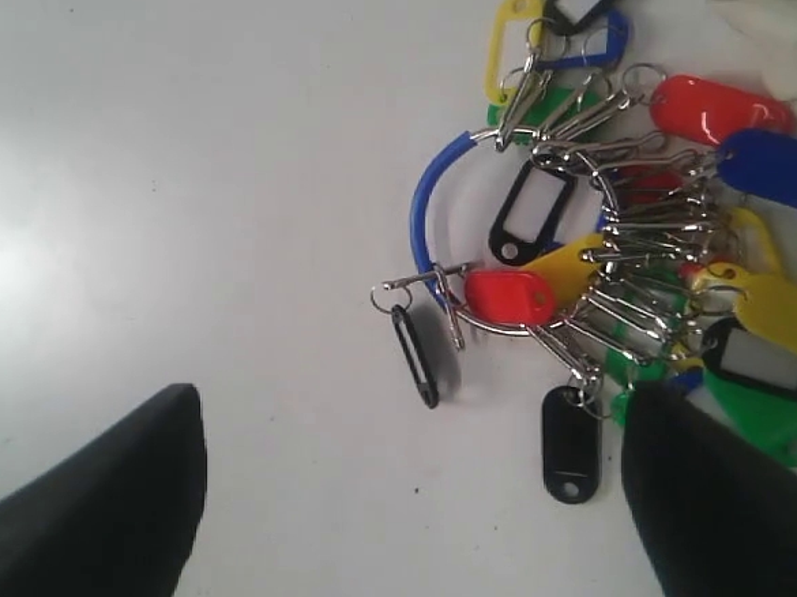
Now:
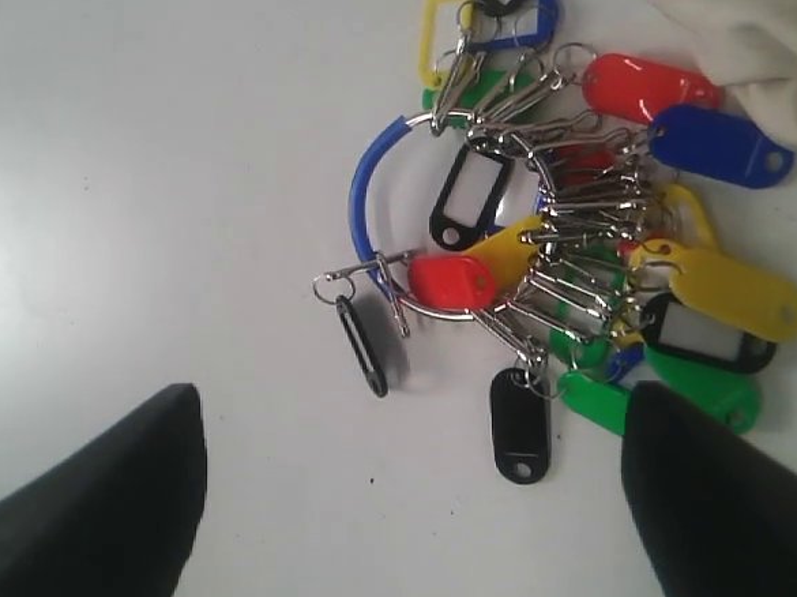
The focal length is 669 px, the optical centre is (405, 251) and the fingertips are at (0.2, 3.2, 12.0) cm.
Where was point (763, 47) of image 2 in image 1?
out of view
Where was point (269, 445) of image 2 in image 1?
[315, 449]
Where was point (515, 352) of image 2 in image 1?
[570, 370]
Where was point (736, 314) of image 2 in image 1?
out of view
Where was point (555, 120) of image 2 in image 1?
[621, 140]
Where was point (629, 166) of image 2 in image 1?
[696, 188]
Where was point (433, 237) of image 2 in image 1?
[492, 251]
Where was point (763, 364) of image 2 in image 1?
out of view
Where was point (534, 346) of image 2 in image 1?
[590, 365]
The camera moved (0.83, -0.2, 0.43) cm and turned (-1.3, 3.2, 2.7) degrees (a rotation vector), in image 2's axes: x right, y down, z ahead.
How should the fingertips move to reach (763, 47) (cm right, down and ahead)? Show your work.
Same point in image 1: out of view, so can't triangulate
Estimated depth ≈ 19.6 cm
Right of the camera ≈ 10.3 cm
Down from the camera ≈ -5.9 cm
Offset = (right, down, depth) − fingertips = (10.3, -5.9, 19.6) − (0.2, 3.2, 12.0) = (10.1, -9.1, 7.6) cm
Would closing now pinch that exact spot? no
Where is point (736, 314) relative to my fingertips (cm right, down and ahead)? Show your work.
Same point in image 1: out of view, so can't triangulate
Estimated depth ≈ 22.3 cm
Right of the camera = (x − centre x) × depth / focal length = (736 − 405) × 22.3 / 669 = 11.0 cm
Down from the camera = (y − centre y) × depth / focal length = (314 − 251) × 22.3 / 669 = 2.1 cm
Offset = (right, down, depth) − fingertips = (11.0, 2.1, 22.3) − (0.2, 3.2, 12.0) = (10.8, -1.1, 10.3) cm
Would closing now pinch that exact spot? no
